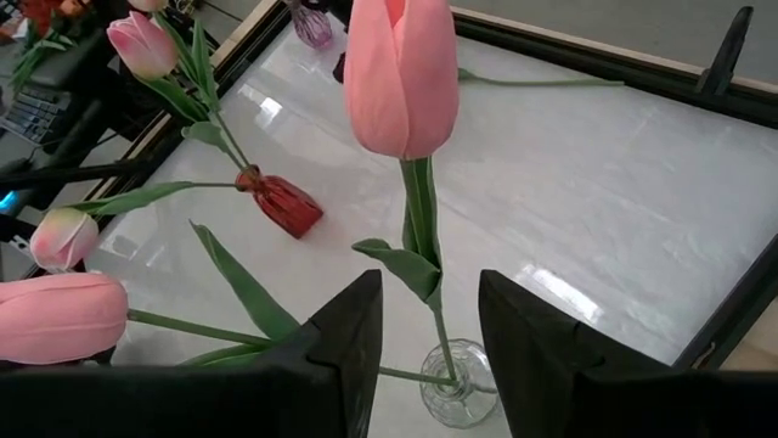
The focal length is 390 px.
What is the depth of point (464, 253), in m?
0.43
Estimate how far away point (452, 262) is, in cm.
42.9
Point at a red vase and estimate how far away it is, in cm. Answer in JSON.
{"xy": [287, 205], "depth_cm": 50.3}
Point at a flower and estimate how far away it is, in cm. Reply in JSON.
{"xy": [401, 52], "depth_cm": 9.1}
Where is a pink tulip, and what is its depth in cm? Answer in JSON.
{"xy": [63, 310], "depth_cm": 14.1}
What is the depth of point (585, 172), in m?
0.41
